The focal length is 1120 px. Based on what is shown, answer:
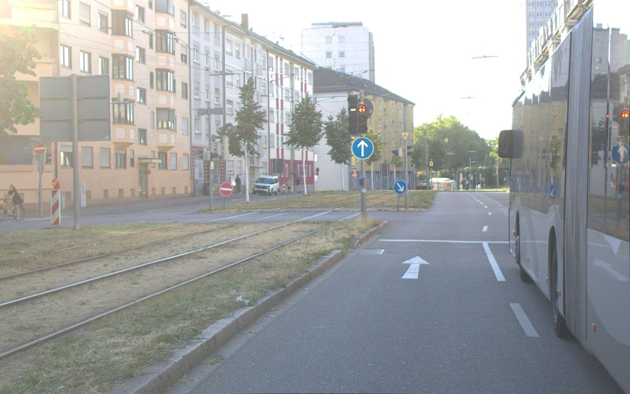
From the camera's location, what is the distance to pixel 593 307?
27.5 ft

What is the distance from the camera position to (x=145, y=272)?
680 inches

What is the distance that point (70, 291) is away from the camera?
14511 millimetres

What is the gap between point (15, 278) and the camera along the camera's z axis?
55.0ft

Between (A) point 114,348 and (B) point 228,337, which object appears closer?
(A) point 114,348

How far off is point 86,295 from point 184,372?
632 centimetres

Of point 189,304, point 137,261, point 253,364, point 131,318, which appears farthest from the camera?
point 137,261

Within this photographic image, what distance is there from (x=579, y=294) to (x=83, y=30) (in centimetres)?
5721

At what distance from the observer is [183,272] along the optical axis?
694 inches

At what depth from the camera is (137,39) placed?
71.0 metres

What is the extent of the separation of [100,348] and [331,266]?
872 cm

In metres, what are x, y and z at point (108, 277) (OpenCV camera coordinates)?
(-3.07, 1.25, 16.90)

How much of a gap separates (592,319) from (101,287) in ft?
26.7

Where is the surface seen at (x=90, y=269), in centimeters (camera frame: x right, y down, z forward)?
(-369, 125, 1859)

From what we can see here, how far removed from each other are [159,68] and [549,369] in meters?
71.5

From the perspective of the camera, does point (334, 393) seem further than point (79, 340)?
No

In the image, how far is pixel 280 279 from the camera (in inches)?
584

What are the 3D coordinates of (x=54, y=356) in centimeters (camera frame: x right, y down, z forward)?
(-210, 132, 916)

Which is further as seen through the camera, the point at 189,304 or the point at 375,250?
the point at 375,250

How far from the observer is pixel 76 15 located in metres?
62.8

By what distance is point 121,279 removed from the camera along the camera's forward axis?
646 inches

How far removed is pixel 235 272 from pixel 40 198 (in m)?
42.7

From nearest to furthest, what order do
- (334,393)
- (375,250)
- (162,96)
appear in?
(334,393), (375,250), (162,96)
